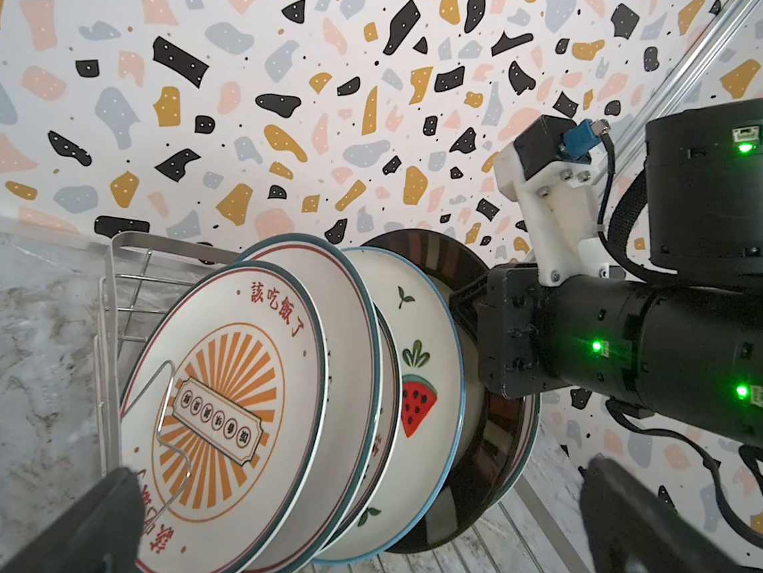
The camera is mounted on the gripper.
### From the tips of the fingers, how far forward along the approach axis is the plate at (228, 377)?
16.9 cm

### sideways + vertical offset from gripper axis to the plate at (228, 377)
8.6 cm left, 12.6 cm down

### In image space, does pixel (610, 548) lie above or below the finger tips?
below

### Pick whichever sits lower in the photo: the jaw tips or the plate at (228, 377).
the jaw tips

